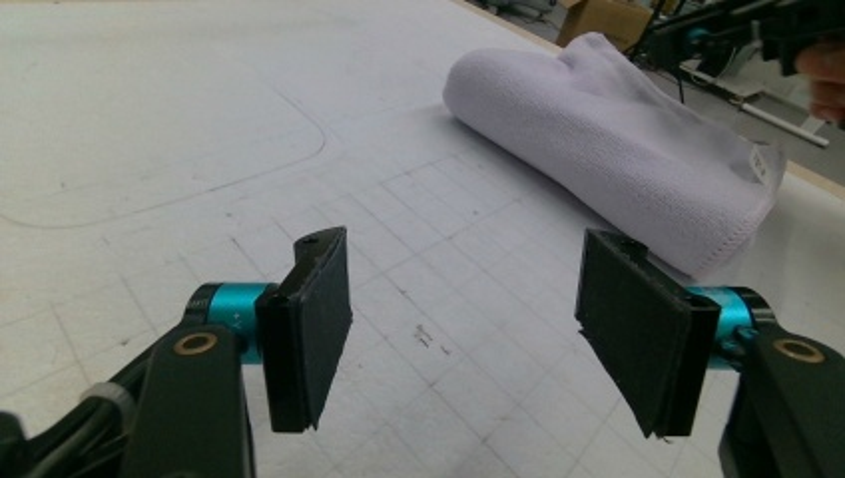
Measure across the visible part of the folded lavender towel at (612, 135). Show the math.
Actual size ≈ 17.8 cm
Edge pixels: (476, 50), (758, 227)
Size in pixels = sqrt((758 - 476)^2 + (227 - 50)^2) = 333 px
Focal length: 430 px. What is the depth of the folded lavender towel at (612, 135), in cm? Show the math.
Distance from the camera = focal length * actual size / size in pixels = 430 * 17.8 / 333 = 23.0 cm
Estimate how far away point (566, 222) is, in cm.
23.6
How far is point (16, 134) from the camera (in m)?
0.189
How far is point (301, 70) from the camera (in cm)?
29.8
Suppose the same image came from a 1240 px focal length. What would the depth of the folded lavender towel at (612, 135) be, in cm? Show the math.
Distance from the camera = focal length * actual size / size in pixels = 1240 * 17.8 / 333 = 66.3 cm
